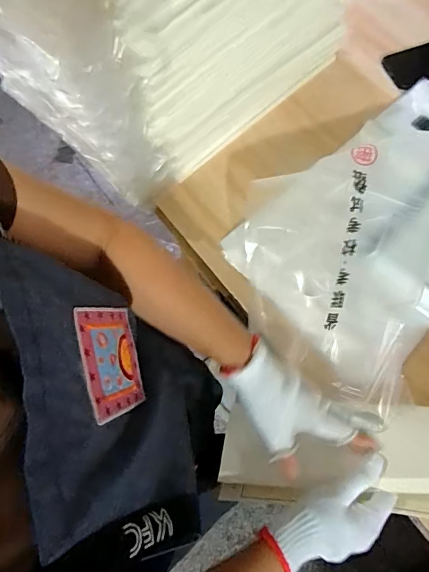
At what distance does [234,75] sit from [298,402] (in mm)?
436

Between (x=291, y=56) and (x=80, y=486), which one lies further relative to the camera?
(x=291, y=56)

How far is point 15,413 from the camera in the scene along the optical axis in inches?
9.22

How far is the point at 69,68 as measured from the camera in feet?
1.251

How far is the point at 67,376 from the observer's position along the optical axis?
27.7 centimetres

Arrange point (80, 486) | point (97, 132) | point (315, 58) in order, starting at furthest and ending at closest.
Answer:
1. point (315, 58)
2. point (97, 132)
3. point (80, 486)

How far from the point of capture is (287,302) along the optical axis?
0.571 meters

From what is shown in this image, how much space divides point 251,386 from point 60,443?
0.193m

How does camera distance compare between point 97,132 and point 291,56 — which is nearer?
point 97,132

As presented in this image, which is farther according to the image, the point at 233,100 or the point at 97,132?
the point at 233,100

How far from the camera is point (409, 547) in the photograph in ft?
3.710

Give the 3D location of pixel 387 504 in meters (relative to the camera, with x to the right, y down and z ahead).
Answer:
(0.176, 0.219, 0.401)

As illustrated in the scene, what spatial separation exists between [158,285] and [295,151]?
0.387 metres

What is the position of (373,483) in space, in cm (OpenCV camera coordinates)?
(16.5, 20.4, 41.3)

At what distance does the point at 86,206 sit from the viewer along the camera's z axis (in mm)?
397

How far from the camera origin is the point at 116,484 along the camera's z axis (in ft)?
0.928

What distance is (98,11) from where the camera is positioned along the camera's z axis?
0.351 metres

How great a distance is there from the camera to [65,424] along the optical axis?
0.872ft

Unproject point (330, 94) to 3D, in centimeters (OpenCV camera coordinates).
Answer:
(20.6, -33.3, 71.6)

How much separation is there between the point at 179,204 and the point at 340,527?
47.8 cm

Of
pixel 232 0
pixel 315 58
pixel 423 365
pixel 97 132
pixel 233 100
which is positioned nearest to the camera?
pixel 232 0

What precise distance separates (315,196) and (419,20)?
1.609 ft

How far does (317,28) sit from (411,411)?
0.564m
